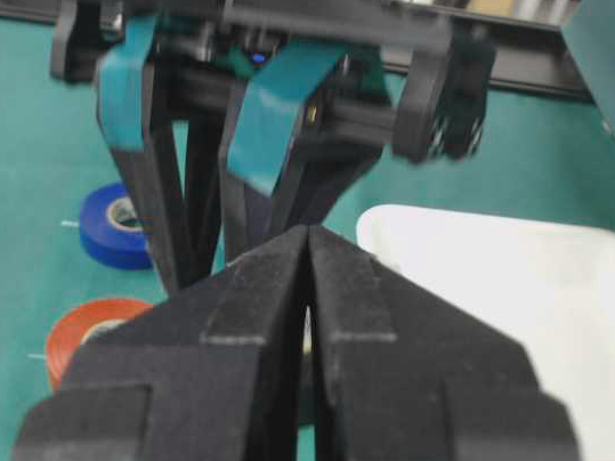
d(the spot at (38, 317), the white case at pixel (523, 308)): 0.33 metres
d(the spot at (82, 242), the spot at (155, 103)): 0.33 metres
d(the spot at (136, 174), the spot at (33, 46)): 0.58 metres
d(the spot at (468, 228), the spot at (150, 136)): 0.39 metres
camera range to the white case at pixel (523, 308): 0.53 metres
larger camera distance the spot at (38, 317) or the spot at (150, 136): The spot at (38, 317)
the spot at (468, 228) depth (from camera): 0.55 metres
